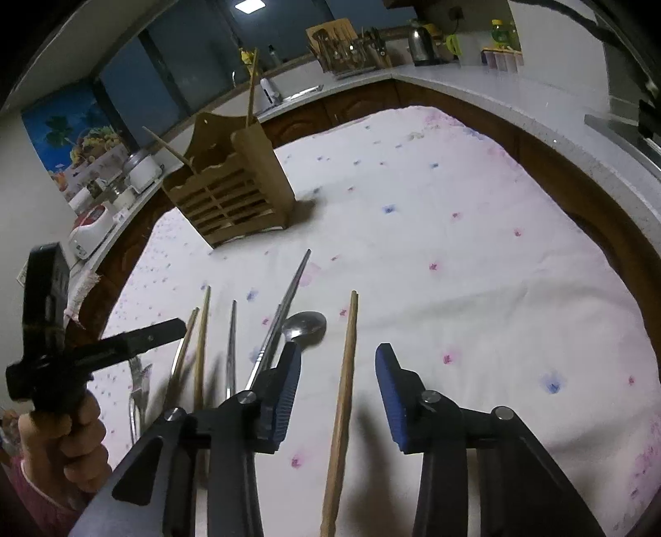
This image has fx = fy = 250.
Please tell me the depth of the surface at (324, 404) as seen from the camera.

159 millimetres

Check whether the surface at (487, 189) lies at a greater depth than the surface at (209, 134). True or false?

False

Quick one: depth of the surface at (147, 207)?

1114 millimetres

Estimate the camera's range to the surface at (501, 348).

135 millimetres

Report the depth value at the surface at (375, 100).

994 millimetres

What's the range from the camera to the surface at (529, 279)?

153 millimetres

If I drew a straight line from the surface at (487, 189) to the surface at (209, 134), how long would it be?

359 millimetres

